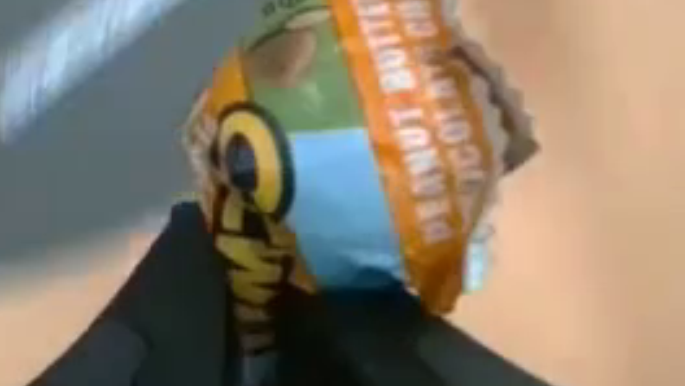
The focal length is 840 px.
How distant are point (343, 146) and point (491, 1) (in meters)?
0.24

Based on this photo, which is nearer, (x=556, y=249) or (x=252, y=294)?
(x=252, y=294)

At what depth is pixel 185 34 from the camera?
10.22 inches

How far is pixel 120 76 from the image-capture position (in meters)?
0.25

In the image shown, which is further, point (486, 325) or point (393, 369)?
point (486, 325)

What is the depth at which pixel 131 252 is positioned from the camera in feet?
0.89

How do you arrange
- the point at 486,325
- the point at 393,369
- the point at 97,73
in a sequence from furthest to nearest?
the point at 486,325 > the point at 97,73 > the point at 393,369

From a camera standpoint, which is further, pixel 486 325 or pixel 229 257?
pixel 486 325

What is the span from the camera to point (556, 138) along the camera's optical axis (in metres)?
0.33

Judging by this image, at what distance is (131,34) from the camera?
25.3 centimetres

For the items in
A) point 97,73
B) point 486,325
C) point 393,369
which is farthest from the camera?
point 486,325

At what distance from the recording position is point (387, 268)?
0.08 m

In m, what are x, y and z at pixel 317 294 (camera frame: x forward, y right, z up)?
(0.083, -0.003, -0.010)

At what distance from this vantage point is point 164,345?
0.07 metres

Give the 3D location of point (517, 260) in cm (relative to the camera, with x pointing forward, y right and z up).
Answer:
(33.4, 6.2, -2.4)

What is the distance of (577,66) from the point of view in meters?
0.32

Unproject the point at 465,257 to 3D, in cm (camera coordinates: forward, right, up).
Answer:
(8.3, 1.1, -0.6)

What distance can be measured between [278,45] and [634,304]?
305 millimetres

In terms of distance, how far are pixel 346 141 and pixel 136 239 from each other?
0.660 ft

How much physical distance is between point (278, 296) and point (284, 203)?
11 mm

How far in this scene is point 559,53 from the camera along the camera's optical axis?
31.9cm

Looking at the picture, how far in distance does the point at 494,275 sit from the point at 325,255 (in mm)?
257
